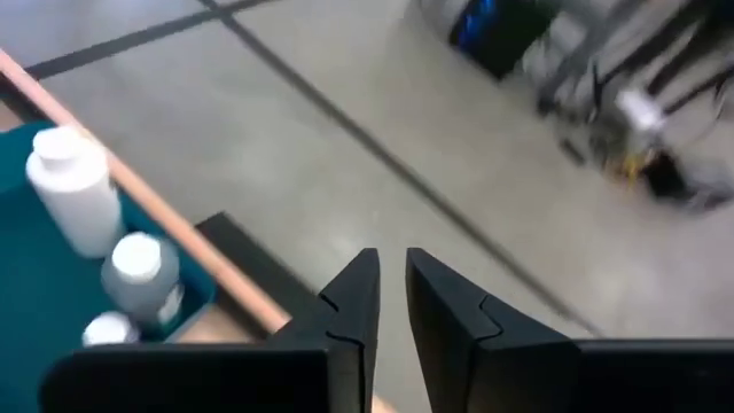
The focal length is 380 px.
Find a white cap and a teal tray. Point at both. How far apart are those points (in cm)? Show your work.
White cap: at (135, 252), depth ≈ 24.9 cm
Teal tray: at (54, 297), depth ≈ 35.5 cm
Difference across the image ≈ 15.6 cm
Depth difference = 35.5 - 24.9 = 10.6 cm
Total distance = √(difference across the image² + depth difference²) = √(15.6² + 10.6²) = 18.9 cm
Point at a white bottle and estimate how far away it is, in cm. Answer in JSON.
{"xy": [67, 171], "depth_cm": 27.4}
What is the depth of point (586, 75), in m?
2.682
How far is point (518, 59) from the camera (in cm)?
221.4
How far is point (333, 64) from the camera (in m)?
1.931
